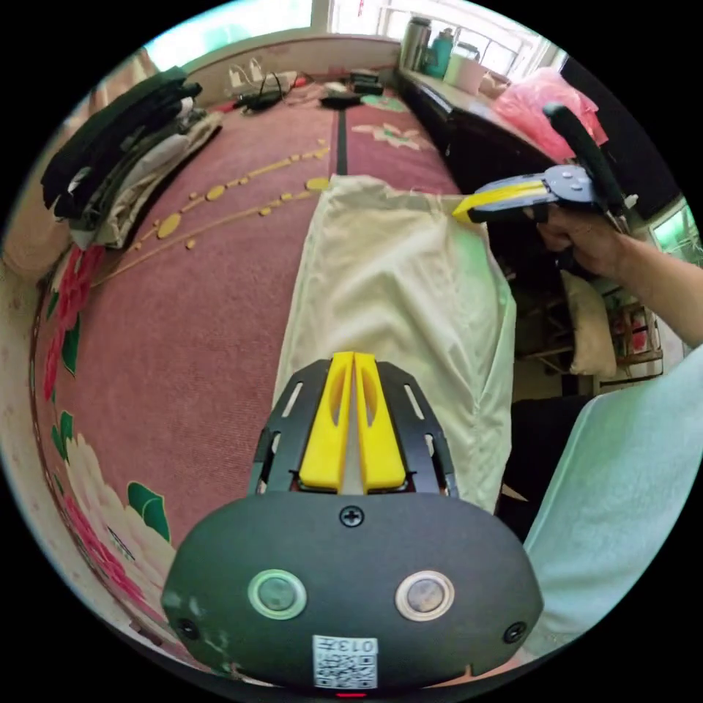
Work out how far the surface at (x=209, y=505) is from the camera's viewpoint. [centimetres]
15.2 centimetres
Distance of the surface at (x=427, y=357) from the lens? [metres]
0.181 metres
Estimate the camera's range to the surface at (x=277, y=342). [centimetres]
18.1 centimetres
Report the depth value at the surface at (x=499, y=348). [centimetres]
18.7 centimetres
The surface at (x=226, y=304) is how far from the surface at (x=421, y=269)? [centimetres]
19.6 centimetres
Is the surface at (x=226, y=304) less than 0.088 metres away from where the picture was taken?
no
